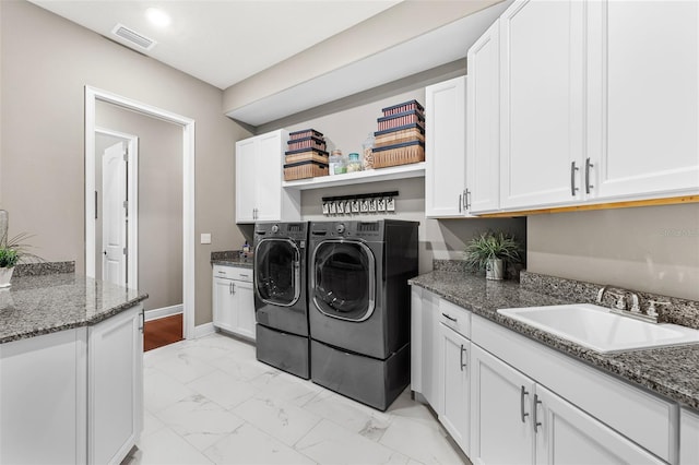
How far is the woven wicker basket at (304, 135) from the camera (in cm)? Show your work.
Endpoints: (288, 135), (323, 134)
True size ≈ 35.7 cm
Size in pixels = √((323 - 288)² + (135 - 134)²) = 35 px
Focal length ≈ 300 px
Depth = focal length × true size / size in pixels = 300 × 35.7 / 35 = 306.0 cm
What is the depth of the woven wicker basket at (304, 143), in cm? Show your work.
Endpoints: (287, 143), (325, 143)
True size ≈ 39.1 cm
Size in pixels = 325 - 287 = 38 px
Depth = focal length × true size / size in pixels = 300 × 39.1 / 38 = 308.7 cm
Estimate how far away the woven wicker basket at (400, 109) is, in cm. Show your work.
Endpoints: (381, 109), (423, 107)
True size ≈ 34.3 cm
Size in pixels = √((423 - 381)² + (109 - 107)²) = 42 px
Depth = focal length × true size / size in pixels = 300 × 34.3 / 42 = 245.0 cm
